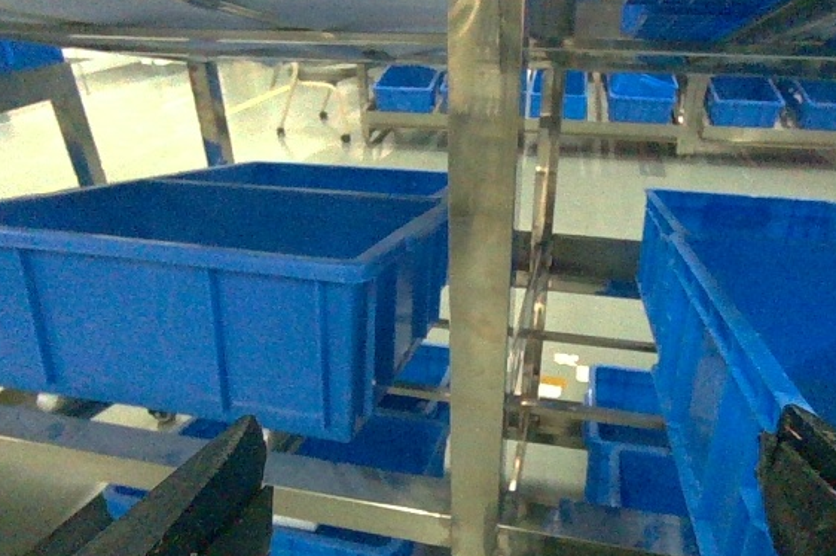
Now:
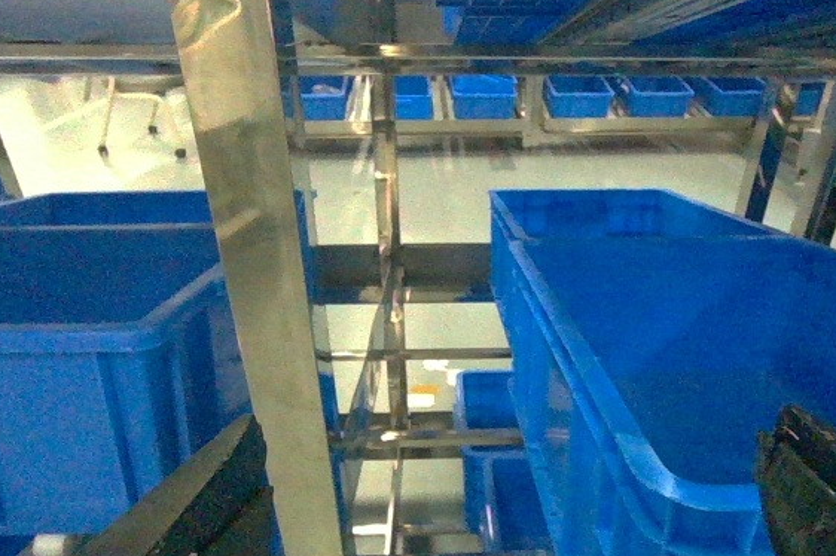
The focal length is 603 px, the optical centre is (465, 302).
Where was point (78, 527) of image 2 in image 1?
[280, 427]
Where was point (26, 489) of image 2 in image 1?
[247, 389]
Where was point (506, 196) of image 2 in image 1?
[663, 195]
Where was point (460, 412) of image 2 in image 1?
[591, 402]
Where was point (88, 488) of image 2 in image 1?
[293, 395]
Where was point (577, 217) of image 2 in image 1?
[735, 223]
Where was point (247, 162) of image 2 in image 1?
[485, 125]
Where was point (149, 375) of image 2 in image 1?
[353, 307]
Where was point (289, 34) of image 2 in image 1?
[530, 23]
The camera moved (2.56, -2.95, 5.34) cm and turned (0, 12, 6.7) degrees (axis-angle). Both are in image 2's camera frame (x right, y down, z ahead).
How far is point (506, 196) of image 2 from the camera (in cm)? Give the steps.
Match in image 1: (663, 195)
Lens distortion: small
Corrected for the turn = (663, 195) rotated by (0, -12, -6.7) degrees = (518, 185)
Shift in x = 518 - 506 = 12 px
Pixels from centre = 518 - 465 = 53 px
Depth = (focal length * move right - pixels from centre * move ahead) / shift = (603 * 2.56 - 53 * 5.34) / 12 = (1543.68 - 283.02) / 12 = 1260.66 / 12 = 105.1 cm
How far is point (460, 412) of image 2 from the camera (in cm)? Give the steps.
Match in image 1: (591, 402)
Lens distortion: small
Corrected for the turn = (591, 402) rotated by (0, -12, -6.7) degrees = (474, 392)
Shift in y = 392 - 412 = -20 px
Pixels from centre = 392 - 302 = 90 px
Depth = (focal length * move down - pixels from centre * move ahead) / shift = (603 * (-2.95) - 90 * 5.34) / (-20) = (-1778.85 - 480.6) / (-20) = -2259.45 / (-20) = 113.0 cm
